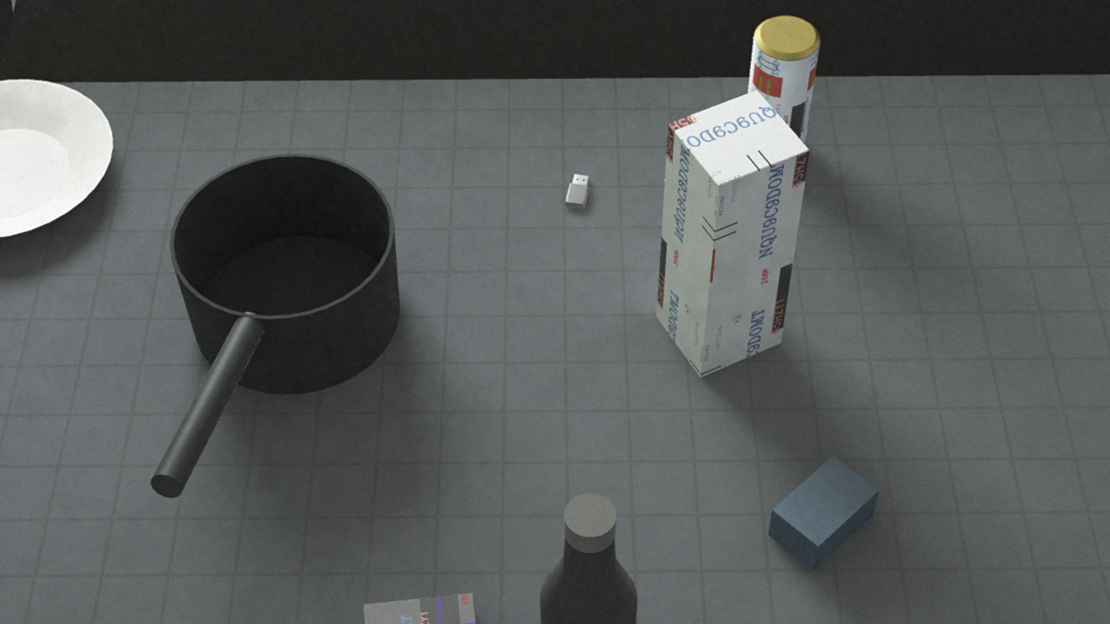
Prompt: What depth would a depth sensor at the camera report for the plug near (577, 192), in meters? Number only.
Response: 1.47

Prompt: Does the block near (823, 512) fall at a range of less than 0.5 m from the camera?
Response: No

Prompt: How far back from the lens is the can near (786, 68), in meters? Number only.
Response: 1.41

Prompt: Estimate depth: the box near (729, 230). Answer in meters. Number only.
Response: 1.24

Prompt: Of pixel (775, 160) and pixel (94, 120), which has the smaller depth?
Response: pixel (775, 160)

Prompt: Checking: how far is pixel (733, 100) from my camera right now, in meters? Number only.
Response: 1.24

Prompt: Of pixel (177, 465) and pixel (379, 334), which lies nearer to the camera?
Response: pixel (177, 465)

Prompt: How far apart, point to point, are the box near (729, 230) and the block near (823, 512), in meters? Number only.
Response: 0.21

